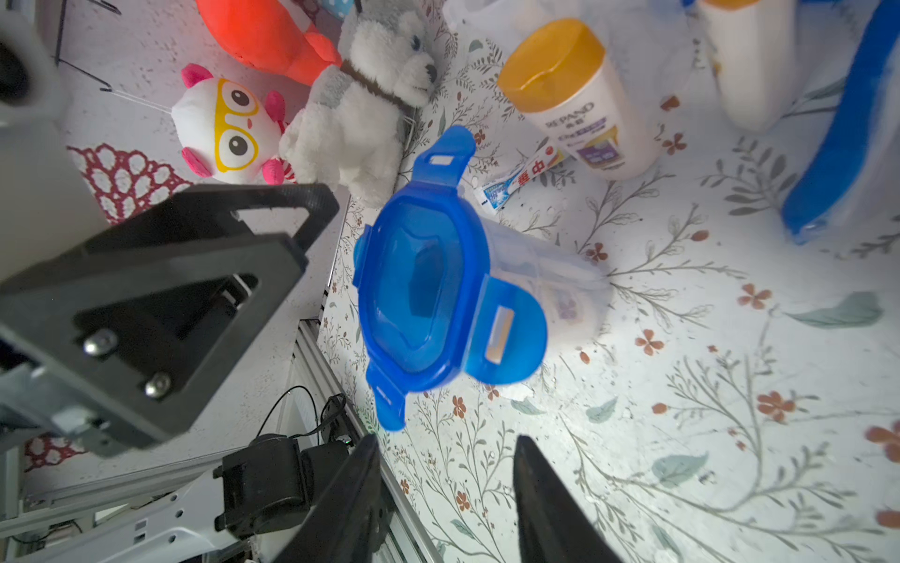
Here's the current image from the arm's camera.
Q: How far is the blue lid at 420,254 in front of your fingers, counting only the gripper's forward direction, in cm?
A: 6.3 centimeters
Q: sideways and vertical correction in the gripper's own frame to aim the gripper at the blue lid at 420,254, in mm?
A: Left by 12 millimeters / up by 34 millimeters
